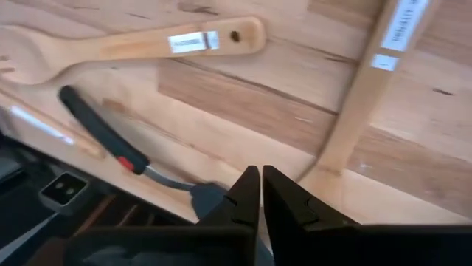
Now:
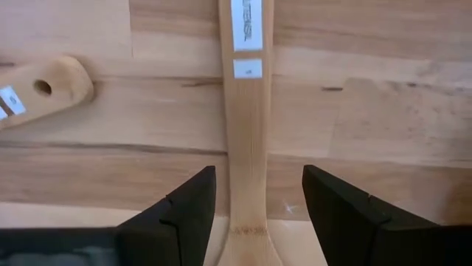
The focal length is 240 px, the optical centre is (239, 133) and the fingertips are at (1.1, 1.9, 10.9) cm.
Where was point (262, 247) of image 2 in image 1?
[333, 185]
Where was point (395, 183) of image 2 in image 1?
[461, 177]
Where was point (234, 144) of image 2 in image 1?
[348, 111]
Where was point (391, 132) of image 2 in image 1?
out of view
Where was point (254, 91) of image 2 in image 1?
[381, 79]
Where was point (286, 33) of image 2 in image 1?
[426, 40]
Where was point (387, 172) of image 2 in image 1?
[459, 167]
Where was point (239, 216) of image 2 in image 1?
[327, 158]
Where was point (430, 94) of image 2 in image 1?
out of view
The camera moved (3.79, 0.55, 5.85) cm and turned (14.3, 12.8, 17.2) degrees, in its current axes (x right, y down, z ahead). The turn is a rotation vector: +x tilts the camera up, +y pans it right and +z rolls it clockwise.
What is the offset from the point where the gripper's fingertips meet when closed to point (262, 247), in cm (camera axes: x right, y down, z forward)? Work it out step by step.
Same point in image 1: (333, 185)
Lens distortion: small
With the camera's turn undone = (333, 185) rotated by (-14.3, -12.8, -17.2) degrees = (300, 222)
Parallax in x = 300 - 262 = 38 px
Pixels from centre = 300 - 239 = 61 px
Depth = (focal length · move right - pixels from centre · move ahead) / parallax = (240 · 3.79 - 61 · 5.85) / 38 = (909.6 - 356.85) / 38 = 552.75 / 38 = 14.5 cm
Right of the camera = (x - centre x) · depth / focal length = (262 - 239) · 14.5 / 240 = 1.4 cm
Down from the camera = (y - centre y) · depth / focal length = (247 - 133) · 14.5 / 240 = 6.9 cm
Offset = (right, down, depth) - fingertips = (1.4, 6.9, 14.5) - (1.1, 1.9, 10.9) = (0.3, 5.0, 3.6) cm
Between the fingers? no
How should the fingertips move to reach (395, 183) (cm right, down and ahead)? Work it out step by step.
Same point in image 1: (461, 177)
Lens distortion: small
With the camera's turn undone = (461, 177) rotated by (-14.3, -12.8, -17.2) degrees = (395, 175)
Parallax in y = 175 - 183 = -8 px, too small to triangulate
Depth by eye ≈ 14.2 cm
Right of the camera = (x - centre x) · depth / focal length = (395 - 239) · 14.2 / 240 = 9.2 cm
Down from the camera = (y - centre y) · depth / focal length = (183 - 133) · 14.2 / 240 = 3.0 cm
Offset = (right, down, depth) - fingertips = (9.2, 3.0, 14.2) - (1.1, 1.9, 10.9) = (8.1, 1.1, 3.3) cm
Between the fingers? no
